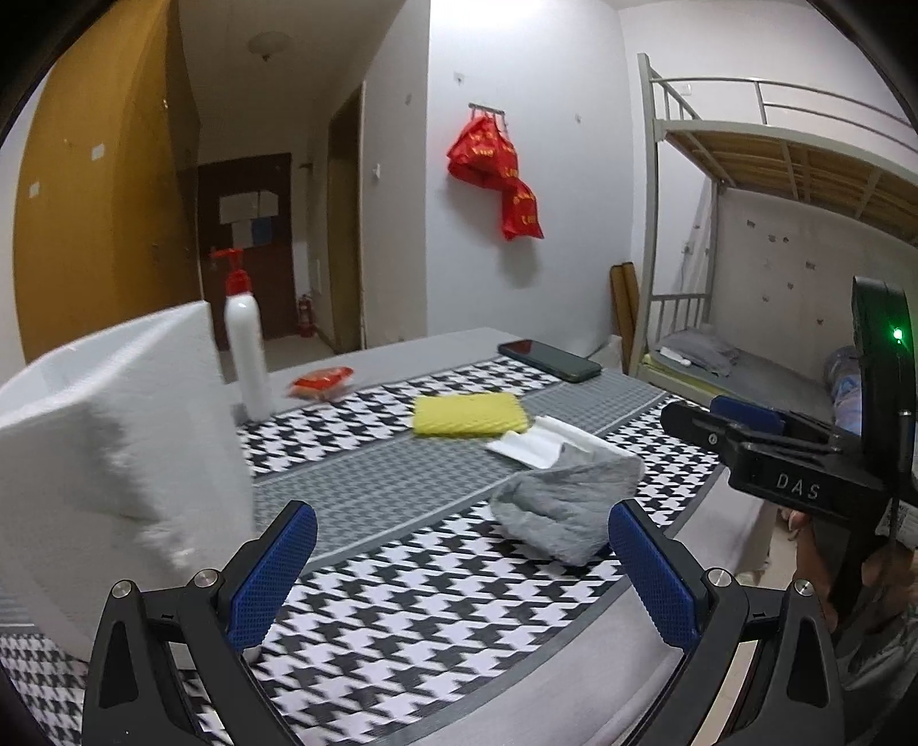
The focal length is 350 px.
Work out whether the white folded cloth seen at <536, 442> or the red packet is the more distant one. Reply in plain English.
Of the white folded cloth seen at <536, 442> and the red packet, the one sitting further away is the red packet.
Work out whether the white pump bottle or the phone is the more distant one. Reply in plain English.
Of the white pump bottle and the phone, the one sitting further away is the phone.
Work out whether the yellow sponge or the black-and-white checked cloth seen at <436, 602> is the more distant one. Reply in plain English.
Of the yellow sponge and the black-and-white checked cloth seen at <436, 602>, the one sitting further away is the yellow sponge.
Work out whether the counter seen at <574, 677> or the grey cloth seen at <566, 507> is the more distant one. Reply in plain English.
Of the counter and the grey cloth seen at <566, 507>, the one sitting further away is the grey cloth.
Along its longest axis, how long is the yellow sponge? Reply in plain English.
Physically, the yellow sponge is about 0.116 m in length.
